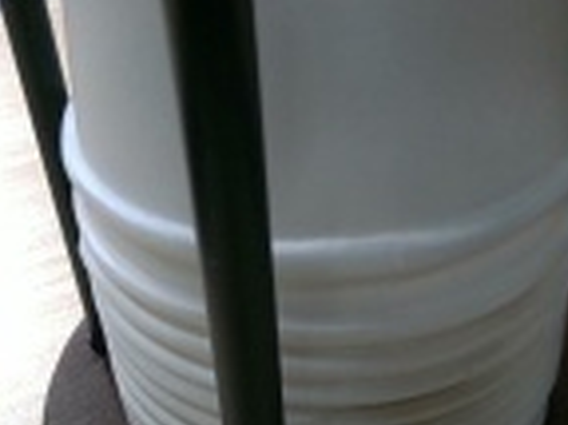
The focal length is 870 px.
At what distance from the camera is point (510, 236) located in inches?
4.16

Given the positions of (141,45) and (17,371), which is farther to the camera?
(17,371)

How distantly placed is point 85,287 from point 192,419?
0.040 metres

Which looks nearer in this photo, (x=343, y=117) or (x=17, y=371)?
(x=343, y=117)

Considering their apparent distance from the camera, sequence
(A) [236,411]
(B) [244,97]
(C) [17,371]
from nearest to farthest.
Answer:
(B) [244,97], (A) [236,411], (C) [17,371]

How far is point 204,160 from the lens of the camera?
0.067 meters

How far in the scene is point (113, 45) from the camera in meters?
0.094

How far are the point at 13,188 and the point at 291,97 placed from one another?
0.161 metres

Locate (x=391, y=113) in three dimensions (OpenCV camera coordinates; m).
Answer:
(0.011, -0.010, 0.091)

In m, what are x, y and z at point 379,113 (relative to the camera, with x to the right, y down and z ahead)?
(0.010, -0.010, 0.091)

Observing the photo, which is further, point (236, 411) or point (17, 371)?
point (17, 371)

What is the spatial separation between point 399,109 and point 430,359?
0.112 feet

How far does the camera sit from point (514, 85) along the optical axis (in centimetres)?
9.7

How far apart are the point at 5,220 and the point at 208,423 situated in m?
0.120

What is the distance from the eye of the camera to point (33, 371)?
0.176 meters

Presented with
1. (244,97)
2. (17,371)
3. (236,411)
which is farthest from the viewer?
(17,371)

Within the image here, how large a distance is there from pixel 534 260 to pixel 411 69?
0.035 m

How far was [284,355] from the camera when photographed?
4.16 inches

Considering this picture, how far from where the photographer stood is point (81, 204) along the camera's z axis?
0.387 feet

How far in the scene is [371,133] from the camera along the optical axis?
0.301 feet

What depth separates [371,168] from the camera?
9.4cm

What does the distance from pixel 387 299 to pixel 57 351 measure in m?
0.100

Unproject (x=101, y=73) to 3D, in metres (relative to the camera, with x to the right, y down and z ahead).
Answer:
(-0.021, -0.016, 0.099)
